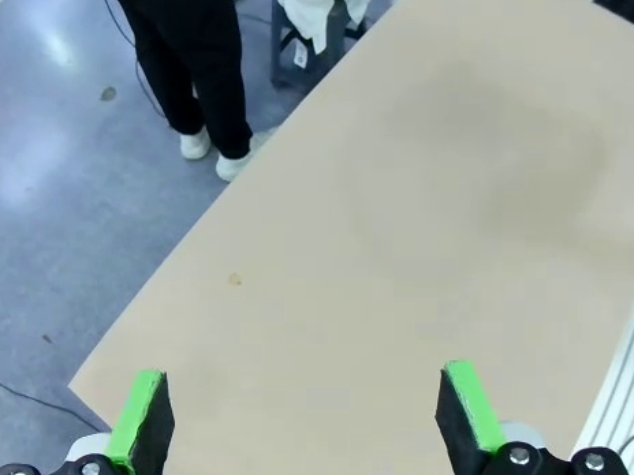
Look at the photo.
Which would the camera see as farther away: point x=47, y=85 or point x=299, y=37? Reply in plain English.
Point x=47, y=85 is deeper.

Find the distance between the stool at x=293, y=60 and the camera. Reply in plain English.
Estimated at 1.85 m.

From where this photo was taken, how far away is point x=360, y=138? Reply in plain English.
Somewhere near 0.76 m.

Could you figure out which of point x=269, y=71 and point x=23, y=350 is farther away? Reply in plain English.
I'd go with point x=269, y=71.

For this image, determine the depth of point x=14, y=83. Reply in plain English.
The depth is 2.18 m.

In the actual world, the stool at x=293, y=60 is how far from point x=14, y=83? Reply in plain English.
Straight line: 1.53 m.

Estimate depth: point x=401, y=194. Reply in plain English.
0.71 m.

If you stretched a string from point x=299, y=37 straight to point x=269, y=71, how long would it be? Reply in plain English.
That's roughly 0.35 m.

